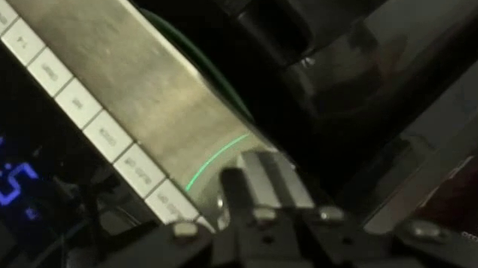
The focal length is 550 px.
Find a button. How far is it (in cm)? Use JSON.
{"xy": [137, 169], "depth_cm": 18.1}
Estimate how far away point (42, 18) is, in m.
0.202
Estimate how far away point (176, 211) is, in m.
0.175
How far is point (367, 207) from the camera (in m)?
0.232
